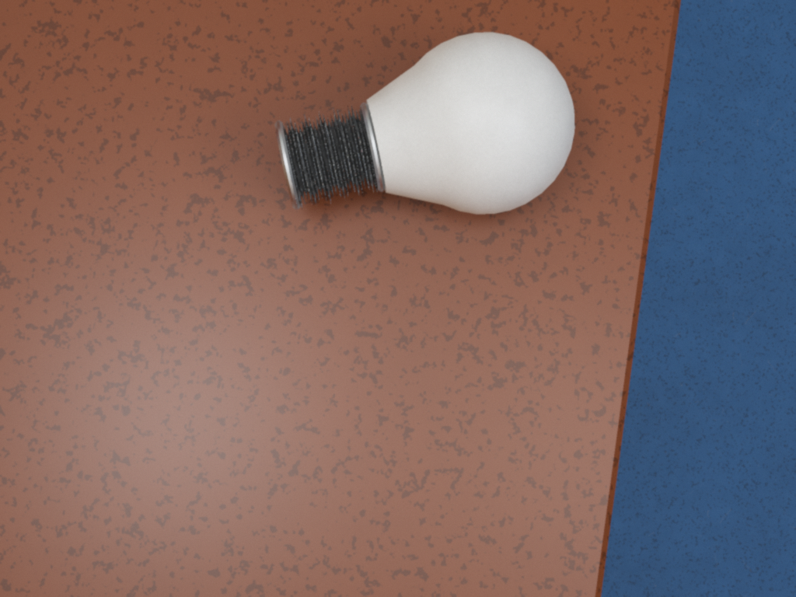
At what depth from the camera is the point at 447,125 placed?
373mm

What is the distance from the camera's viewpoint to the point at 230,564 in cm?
40.6

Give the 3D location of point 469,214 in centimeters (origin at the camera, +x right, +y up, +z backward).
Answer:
(2.1, 2.5, -41.8)

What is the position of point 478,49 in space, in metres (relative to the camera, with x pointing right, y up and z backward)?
(0.021, 0.066, -0.378)

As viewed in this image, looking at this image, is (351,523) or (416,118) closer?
(416,118)

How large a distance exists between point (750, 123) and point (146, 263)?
95.4 cm

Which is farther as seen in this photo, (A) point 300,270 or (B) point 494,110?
(A) point 300,270

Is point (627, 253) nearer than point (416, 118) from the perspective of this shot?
No

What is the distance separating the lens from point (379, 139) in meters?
0.381

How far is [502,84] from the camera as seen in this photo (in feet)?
1.220

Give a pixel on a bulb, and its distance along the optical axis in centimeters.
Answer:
(445, 131), 37.4 centimeters

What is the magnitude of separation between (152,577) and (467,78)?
0.544ft

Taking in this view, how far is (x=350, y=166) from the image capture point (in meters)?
0.383

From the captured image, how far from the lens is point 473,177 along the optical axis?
37.7 cm

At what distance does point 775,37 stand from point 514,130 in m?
0.981

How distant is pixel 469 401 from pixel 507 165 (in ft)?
0.245

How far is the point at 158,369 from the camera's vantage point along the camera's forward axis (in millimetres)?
412

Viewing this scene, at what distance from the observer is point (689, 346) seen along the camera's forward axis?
1.253m
